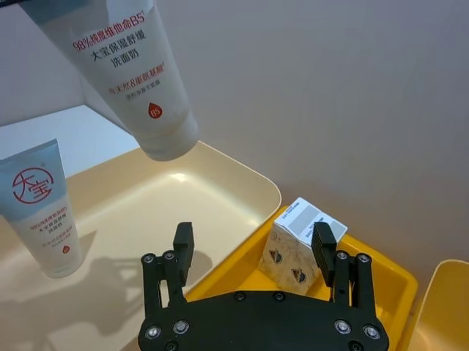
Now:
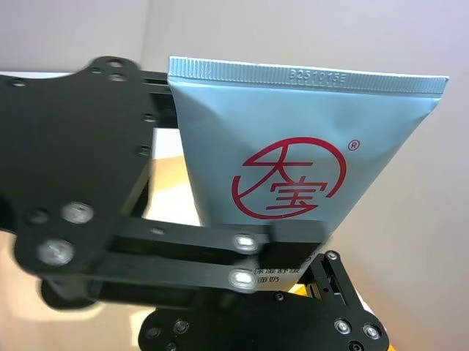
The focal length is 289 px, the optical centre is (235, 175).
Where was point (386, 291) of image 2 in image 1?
[344, 198]
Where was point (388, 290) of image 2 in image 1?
[346, 197]
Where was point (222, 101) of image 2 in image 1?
out of view
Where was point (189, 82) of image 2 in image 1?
out of view
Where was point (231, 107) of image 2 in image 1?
out of view
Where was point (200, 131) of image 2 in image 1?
out of view
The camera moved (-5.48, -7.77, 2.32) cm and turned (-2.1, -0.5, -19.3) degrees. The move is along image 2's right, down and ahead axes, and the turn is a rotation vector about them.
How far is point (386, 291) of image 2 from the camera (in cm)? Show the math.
In image 1: (344, 198)
Lens distortion: small
Without the rotation = (344, 198) rotated by (2.1, 0.5, 19.3) degrees = (334, 223)
Parallax in y = 223 - 291 = -68 px
Pixels from centre = 223 - 175 = 48 px
Depth = (focal length * move down - pixels from centre * move ahead) / parallax = (289 * (-7.77) - 48 * 2.32) / (-68) = (-2245.53 - 111.36) / (-68) = -2356.89 / (-68) = 34.7 cm
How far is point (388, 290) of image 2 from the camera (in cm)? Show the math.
In image 1: (346, 197)
Lens distortion: small
Without the rotation = (346, 197) rotated by (2.1, 0.5, 19.3) degrees = (337, 222)
Parallax in y = 222 - 290 = -68 px
Pixels from centre = 222 - 175 = 47 px
Depth = (focal length * move down - pixels from centre * move ahead) / parallax = (289 * (-7.77) - 47 * 2.32) / (-68) = (-2245.53 - 109.04) / (-68) = -2354.57 / (-68) = 34.6 cm
